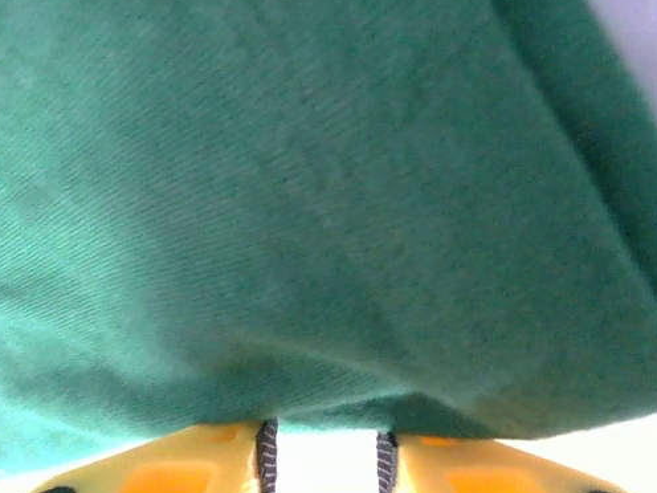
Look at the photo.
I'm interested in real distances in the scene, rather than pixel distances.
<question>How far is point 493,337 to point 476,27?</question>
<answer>3.9 cm</answer>
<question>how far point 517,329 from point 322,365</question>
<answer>3.1 cm</answer>
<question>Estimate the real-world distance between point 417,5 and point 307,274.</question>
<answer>3.9 cm</answer>
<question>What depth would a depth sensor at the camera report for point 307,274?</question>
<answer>7.8 cm</answer>
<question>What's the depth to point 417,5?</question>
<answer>6.1 cm</answer>
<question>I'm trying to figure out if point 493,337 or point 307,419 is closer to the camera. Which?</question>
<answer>Point 493,337</answer>
